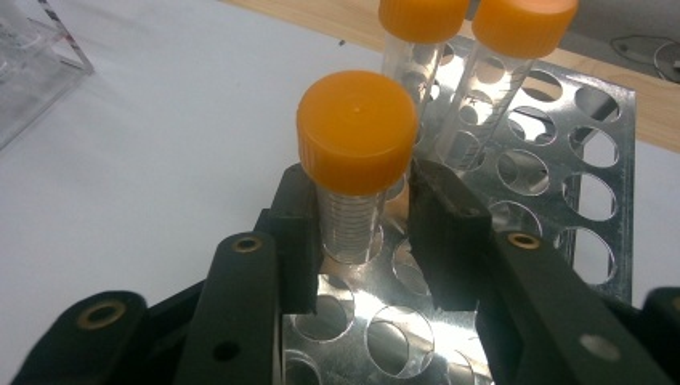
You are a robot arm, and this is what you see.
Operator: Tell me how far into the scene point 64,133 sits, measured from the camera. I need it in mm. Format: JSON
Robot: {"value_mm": 208}
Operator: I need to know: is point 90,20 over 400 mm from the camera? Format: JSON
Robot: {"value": false}
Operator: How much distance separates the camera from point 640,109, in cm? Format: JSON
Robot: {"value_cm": 27.0}
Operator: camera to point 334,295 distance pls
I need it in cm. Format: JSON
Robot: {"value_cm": 10.0}
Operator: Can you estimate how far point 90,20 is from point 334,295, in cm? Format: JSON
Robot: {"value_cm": 28.7}
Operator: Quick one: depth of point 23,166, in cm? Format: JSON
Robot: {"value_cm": 19.6}
